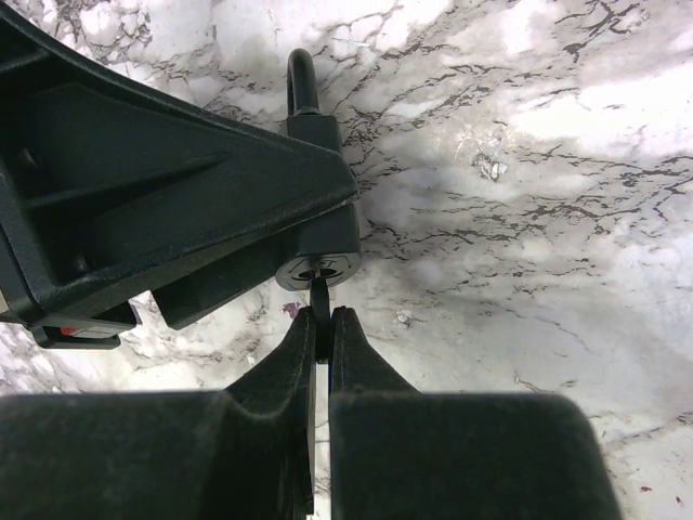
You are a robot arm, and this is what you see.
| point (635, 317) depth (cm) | 13.5 |
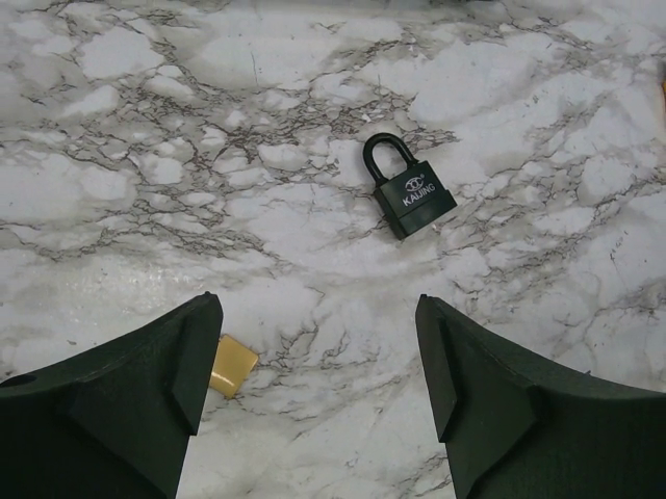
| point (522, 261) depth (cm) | 38.3 |
